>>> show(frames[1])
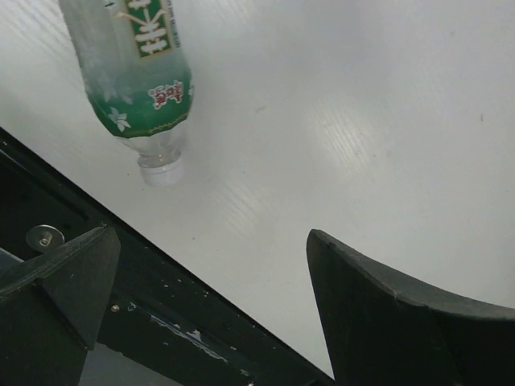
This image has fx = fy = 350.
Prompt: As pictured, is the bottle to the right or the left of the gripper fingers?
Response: left

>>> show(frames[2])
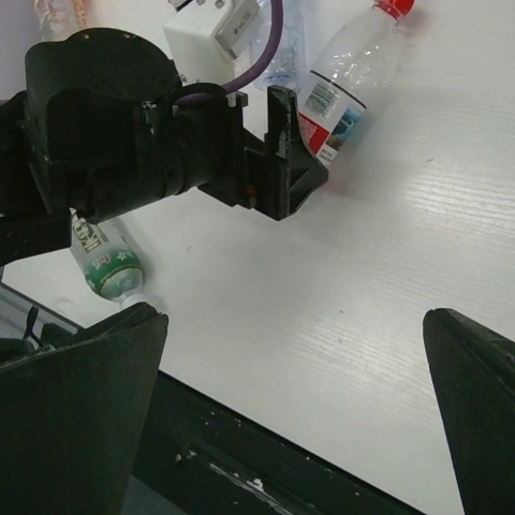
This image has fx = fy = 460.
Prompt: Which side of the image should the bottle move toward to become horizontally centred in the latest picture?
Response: left

